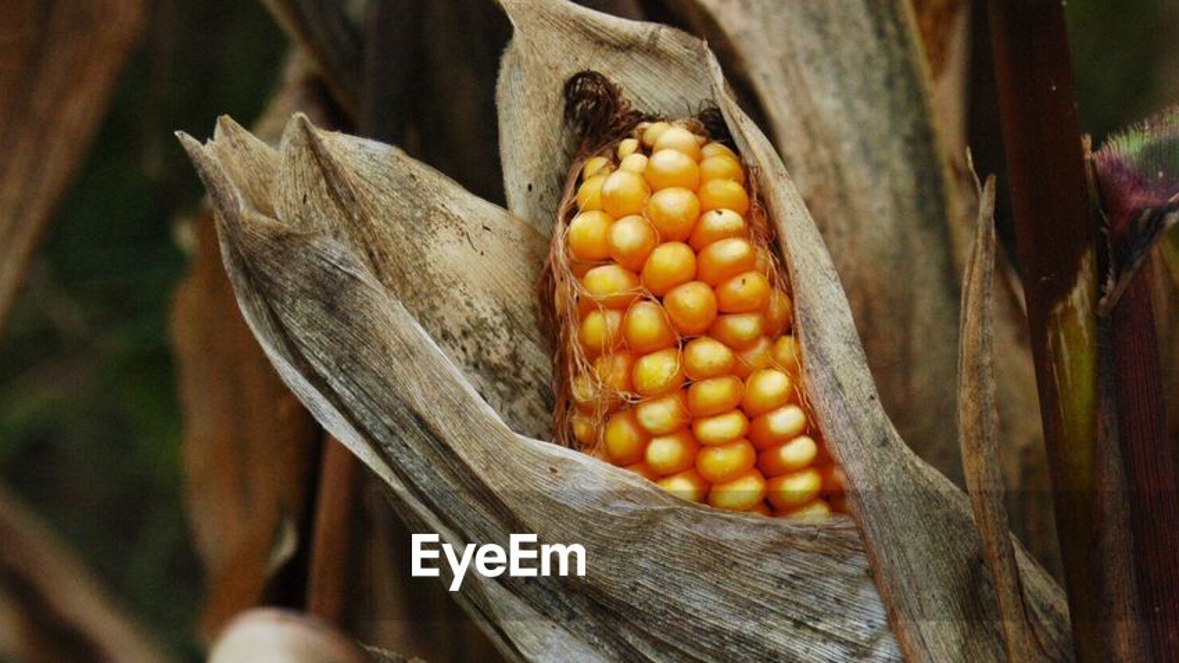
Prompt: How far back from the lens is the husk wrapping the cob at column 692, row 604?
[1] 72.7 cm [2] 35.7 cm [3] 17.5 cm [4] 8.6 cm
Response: [2] 35.7 cm

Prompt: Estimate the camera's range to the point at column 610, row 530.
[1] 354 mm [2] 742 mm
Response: [1] 354 mm

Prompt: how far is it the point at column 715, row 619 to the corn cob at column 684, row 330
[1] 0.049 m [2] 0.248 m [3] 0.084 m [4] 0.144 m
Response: [1] 0.049 m

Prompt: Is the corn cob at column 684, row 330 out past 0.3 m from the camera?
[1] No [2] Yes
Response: [2] Yes

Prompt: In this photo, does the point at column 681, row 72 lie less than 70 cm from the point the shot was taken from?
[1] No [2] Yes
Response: [2] Yes

